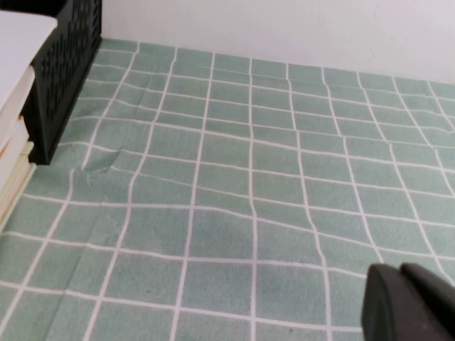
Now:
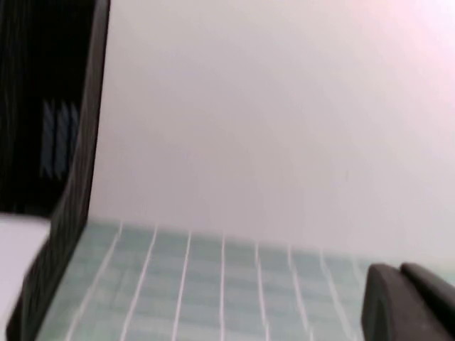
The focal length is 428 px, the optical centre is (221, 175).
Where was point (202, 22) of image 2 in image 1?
out of view
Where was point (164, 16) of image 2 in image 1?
out of view
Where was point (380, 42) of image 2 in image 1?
out of view
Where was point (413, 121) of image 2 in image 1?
out of view
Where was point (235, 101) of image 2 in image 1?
out of view
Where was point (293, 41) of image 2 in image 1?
out of view
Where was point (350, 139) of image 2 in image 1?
out of view
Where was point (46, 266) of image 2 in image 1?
[61, 76]
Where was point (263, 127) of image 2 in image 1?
out of view
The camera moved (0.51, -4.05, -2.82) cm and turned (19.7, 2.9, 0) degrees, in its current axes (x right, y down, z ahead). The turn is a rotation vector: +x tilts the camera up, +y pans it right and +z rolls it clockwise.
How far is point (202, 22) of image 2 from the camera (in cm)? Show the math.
Match in image 1: out of view, so can't triangulate
Depth by eye ≈ 50.1 cm
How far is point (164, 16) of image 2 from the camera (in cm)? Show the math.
Match in image 1: out of view, so can't triangulate
Depth by eye ≈ 49.6 cm
